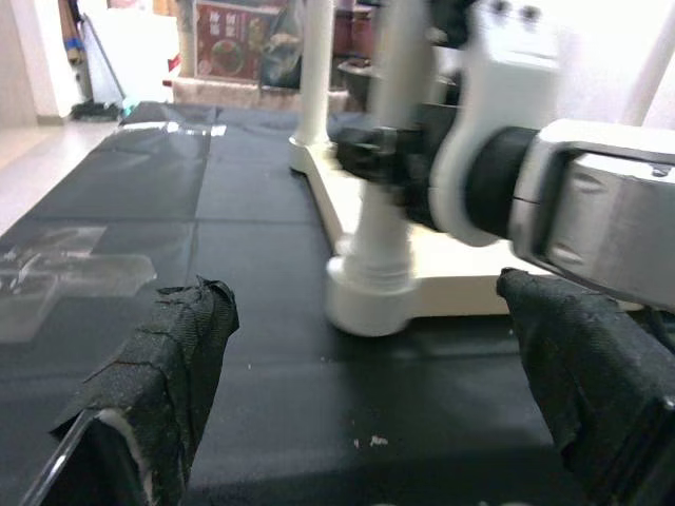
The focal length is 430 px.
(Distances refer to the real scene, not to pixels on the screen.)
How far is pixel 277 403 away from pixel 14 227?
27.6cm

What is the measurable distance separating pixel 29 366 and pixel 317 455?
0.151 metres

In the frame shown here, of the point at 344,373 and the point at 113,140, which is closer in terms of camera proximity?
the point at 344,373

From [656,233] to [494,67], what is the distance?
0.236 feet

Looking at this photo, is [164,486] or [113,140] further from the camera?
[113,140]

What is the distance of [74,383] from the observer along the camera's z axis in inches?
8.14

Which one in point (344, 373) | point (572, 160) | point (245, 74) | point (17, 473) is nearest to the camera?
point (572, 160)

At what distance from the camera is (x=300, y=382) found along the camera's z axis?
226mm

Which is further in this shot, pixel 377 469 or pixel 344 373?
pixel 344 373

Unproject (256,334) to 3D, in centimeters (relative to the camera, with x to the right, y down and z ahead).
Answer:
(-5.1, 4.8, 25.4)

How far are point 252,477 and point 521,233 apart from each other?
0.471ft

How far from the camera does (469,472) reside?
0.193 meters

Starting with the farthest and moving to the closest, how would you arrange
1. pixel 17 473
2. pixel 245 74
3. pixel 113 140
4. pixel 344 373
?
pixel 245 74
pixel 113 140
pixel 344 373
pixel 17 473

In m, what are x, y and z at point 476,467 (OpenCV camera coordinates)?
(0.061, 0.097, 0.195)

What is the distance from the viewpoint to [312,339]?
25.7cm

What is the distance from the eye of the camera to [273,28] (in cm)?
112.8

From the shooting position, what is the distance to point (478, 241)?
174 millimetres

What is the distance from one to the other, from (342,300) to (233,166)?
33.3 centimetres

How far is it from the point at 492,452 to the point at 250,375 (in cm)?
12.5

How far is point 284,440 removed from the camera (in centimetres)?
19.5

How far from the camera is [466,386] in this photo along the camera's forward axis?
0.237m

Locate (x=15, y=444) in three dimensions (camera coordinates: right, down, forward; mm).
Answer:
(-135, 78, 177)

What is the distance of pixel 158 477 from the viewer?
2.54 inches
